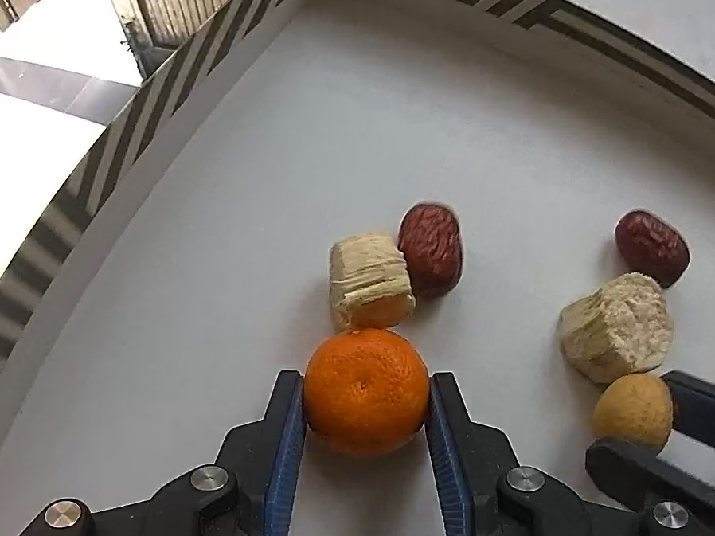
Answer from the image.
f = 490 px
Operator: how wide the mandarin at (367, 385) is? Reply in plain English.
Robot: The width across the mandarin at (367, 385) works out to 0.029 m.
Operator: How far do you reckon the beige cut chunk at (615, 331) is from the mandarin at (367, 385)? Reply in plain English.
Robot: In the real scene, the beige cut chunk at (615, 331) and the mandarin at (367, 385) are separated by 0.069 m, point to point.
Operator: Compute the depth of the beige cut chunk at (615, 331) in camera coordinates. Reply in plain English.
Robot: Relative to the camera, the beige cut chunk at (615, 331) sits at a depth of 0.120 m.
